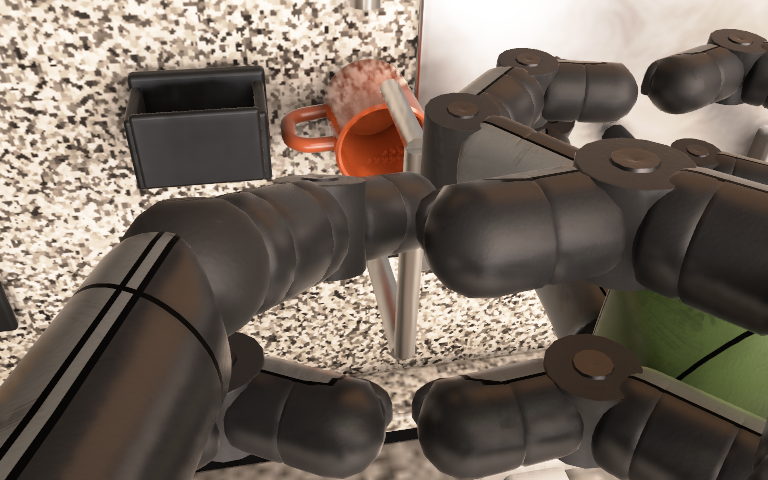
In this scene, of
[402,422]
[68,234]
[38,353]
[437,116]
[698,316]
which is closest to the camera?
[38,353]

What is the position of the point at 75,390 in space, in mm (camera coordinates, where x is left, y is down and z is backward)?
(26, 13, -56)

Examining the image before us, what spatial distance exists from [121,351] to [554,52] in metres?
0.544

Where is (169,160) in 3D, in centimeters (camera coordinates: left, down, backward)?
(14.9, -5.5, -46.7)

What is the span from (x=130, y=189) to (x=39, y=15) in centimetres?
15.0

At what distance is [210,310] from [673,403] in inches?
2.84

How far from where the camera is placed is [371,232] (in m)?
0.117

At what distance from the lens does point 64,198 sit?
0.553 meters

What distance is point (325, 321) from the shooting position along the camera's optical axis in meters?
0.697

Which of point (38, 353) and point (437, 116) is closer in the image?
point (38, 353)

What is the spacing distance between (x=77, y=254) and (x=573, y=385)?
566mm

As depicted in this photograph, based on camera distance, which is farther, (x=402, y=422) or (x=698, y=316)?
(x=402, y=422)

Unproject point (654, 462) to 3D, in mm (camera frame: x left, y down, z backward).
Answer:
(-40, 33, -100)

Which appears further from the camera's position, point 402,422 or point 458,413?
point 402,422

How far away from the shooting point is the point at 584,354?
0.112 meters

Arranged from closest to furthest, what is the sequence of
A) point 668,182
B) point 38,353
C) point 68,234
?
point 38,353 < point 668,182 < point 68,234

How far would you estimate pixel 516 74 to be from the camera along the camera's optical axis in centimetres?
16.8

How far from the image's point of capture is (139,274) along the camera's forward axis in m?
0.070

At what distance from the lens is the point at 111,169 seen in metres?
0.546

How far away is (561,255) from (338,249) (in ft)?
0.116

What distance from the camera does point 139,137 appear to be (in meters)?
0.453

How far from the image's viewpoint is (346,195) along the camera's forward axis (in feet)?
0.362

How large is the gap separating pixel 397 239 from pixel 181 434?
0.221 ft
